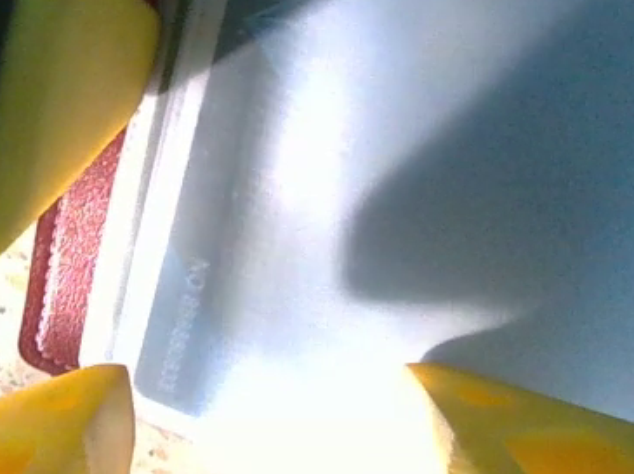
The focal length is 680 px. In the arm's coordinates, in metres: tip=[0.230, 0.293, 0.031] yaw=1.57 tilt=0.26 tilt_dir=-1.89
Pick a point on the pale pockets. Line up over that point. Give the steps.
Pale pockets: pixel (478, 106)
Going straight down, the gripper lands at: (285, 338)
Error right in the picture: about 0.025 m
Error up in the picture: about 0.040 m
Picture right, in the arm's axes = (cos(yaw), sin(yaw)) = (cos(1.57), sin(1.57)) = (0.001, 1.000)
Picture up, in the arm's axes = (-sin(yaw), cos(yaw)) = (-1.000, 0.001)
Move = error right * picture right + error up * picture up = 0.025 * (0.001, 1.000) + 0.040 * (-1.000, 0.001) = (-0.040, 0.025) m
Target = tip + move = (0.230, 0.293) + (-0.040, 0.025) = (0.190, 0.318) m
Distance to move = sqrt((-0.040)^2 + 0.025^2) = 0.047 m
Already lined up (within 0.02 m)? 0.047 >= 0.02, so no
